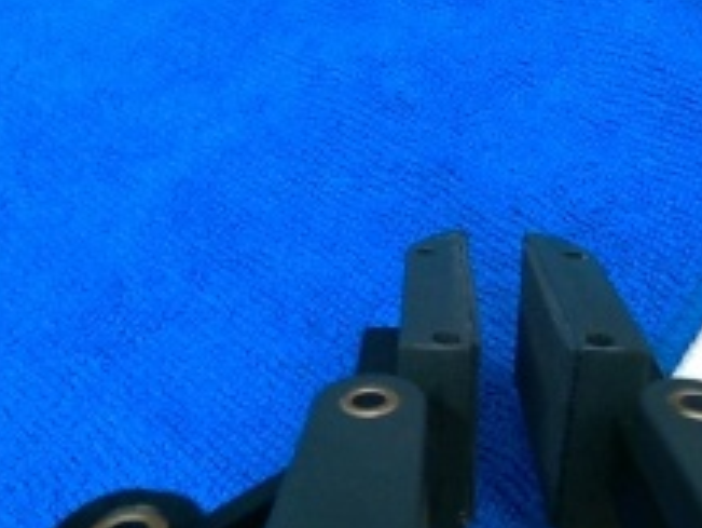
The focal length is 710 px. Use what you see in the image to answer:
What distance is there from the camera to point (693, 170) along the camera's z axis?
137 millimetres

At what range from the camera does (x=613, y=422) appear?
72 millimetres

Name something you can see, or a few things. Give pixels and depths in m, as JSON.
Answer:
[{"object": "cloth", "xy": [237, 124], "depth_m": 0.173}]

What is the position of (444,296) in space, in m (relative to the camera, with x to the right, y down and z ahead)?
(0.012, 0.004, 0.085)

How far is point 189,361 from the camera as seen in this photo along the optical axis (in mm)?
135

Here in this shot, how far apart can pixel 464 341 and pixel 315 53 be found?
0.399 ft

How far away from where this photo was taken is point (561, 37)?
0.534 ft

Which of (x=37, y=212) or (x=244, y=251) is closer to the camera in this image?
(x=244, y=251)

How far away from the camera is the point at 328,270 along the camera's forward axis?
0.142m

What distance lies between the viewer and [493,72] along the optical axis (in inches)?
6.47

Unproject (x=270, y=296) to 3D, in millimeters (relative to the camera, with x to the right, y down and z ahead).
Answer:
(-15, 6, 141)

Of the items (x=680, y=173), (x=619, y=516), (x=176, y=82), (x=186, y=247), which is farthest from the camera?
(x=176, y=82)

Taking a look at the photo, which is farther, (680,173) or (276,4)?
(276,4)

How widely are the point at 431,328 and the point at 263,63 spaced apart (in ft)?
0.398

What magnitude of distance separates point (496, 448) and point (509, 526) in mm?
12

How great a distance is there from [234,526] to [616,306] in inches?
1.89

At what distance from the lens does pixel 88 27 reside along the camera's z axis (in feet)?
0.650

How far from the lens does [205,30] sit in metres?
0.190
